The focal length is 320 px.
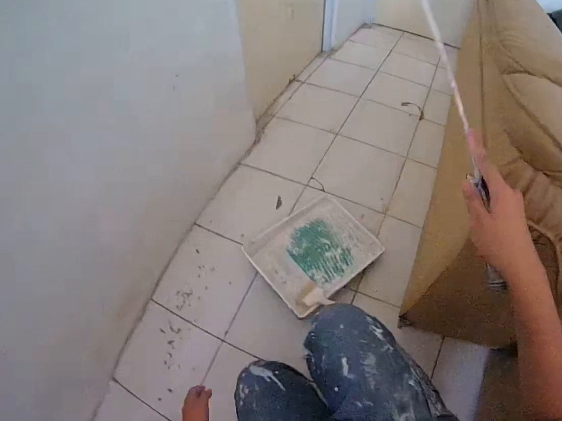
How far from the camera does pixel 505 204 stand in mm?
261

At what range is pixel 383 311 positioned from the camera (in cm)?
85.9

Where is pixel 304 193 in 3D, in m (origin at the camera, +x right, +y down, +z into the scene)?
(0.083, -0.060, 1.119)

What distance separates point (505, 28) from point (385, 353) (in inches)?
25.25

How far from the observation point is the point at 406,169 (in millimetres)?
1150

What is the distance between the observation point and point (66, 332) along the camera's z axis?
2.486 ft

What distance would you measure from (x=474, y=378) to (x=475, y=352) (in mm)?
87

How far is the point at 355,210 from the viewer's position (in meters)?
1.051

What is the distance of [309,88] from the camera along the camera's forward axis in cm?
150.1

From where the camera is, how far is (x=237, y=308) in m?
0.907

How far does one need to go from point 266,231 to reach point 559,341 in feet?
2.939

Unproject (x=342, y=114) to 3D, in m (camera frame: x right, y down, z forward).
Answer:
(0.267, -0.442, 1.379)

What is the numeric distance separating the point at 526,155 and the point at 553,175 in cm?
4.2

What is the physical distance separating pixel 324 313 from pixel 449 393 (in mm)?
573

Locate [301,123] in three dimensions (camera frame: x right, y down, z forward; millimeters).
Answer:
(83, -382, 1353)

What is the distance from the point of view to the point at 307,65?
1599mm

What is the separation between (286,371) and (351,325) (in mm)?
215

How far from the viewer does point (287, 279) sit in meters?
0.920
